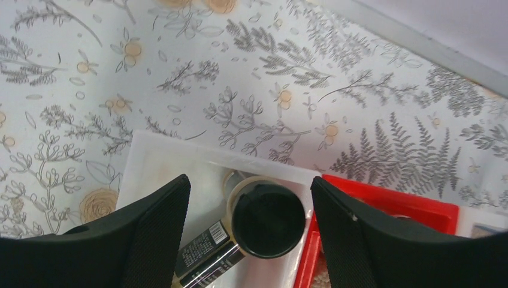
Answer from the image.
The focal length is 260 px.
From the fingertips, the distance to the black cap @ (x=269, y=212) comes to 0.9 in.
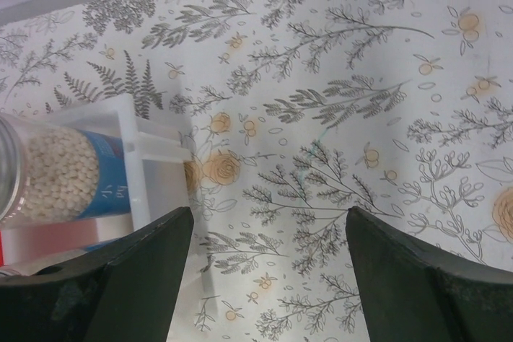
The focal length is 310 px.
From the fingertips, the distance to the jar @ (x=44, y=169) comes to 4.5 in.
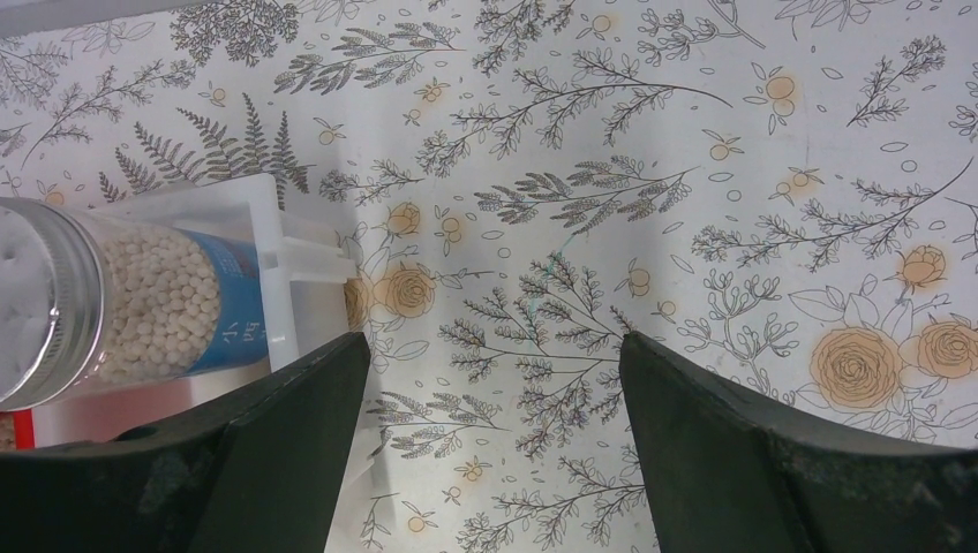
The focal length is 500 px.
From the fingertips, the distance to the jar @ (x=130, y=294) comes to 4.3 in.
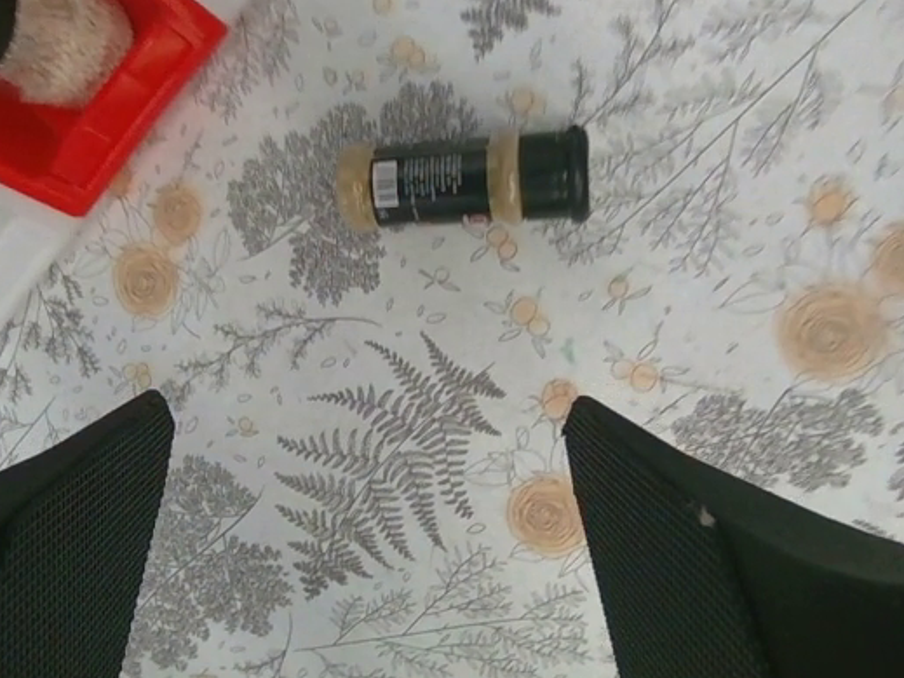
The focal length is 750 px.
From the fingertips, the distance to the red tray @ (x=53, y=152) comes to 11.1 in.
